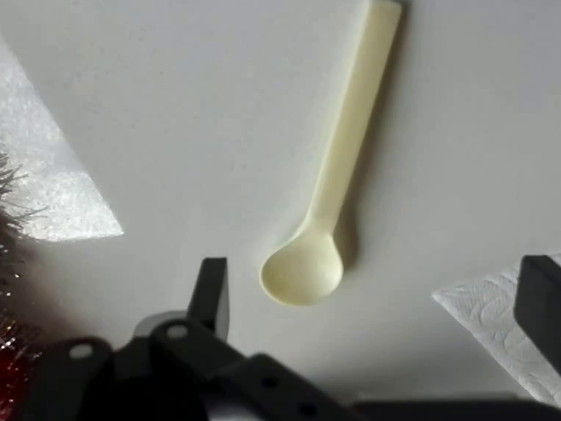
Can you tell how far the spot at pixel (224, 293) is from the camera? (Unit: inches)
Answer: 5.4
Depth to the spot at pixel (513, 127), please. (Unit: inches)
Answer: 7.0
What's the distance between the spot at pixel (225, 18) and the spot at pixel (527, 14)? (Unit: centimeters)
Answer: 8.4
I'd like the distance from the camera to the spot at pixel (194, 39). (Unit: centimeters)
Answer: 16.3
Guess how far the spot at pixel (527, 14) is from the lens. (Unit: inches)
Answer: 5.9
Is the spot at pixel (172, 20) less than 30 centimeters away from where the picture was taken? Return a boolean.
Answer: True
